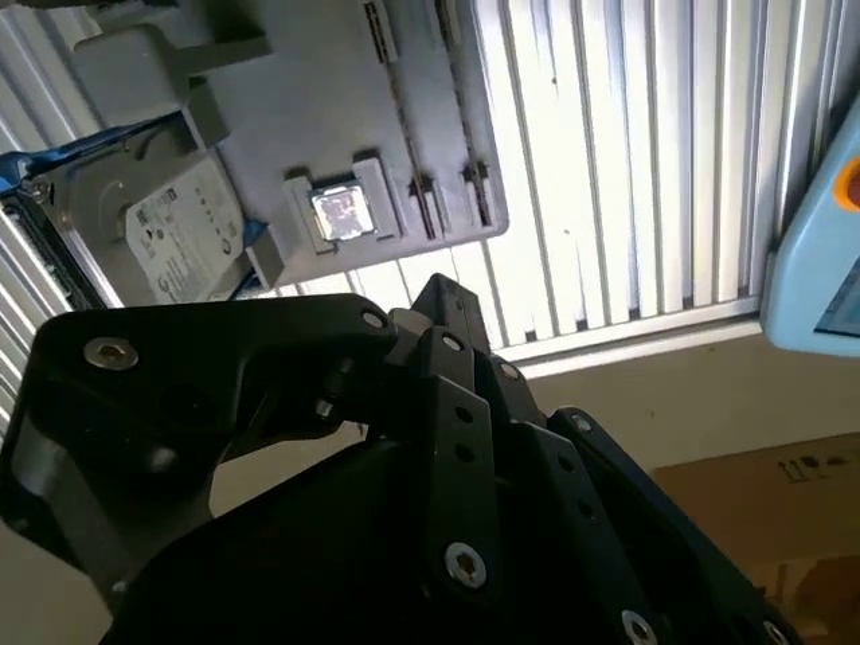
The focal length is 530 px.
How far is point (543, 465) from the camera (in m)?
0.09
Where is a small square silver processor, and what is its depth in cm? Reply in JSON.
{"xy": [341, 208], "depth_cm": 34.2}
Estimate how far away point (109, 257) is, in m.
0.23
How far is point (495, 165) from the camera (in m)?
0.34
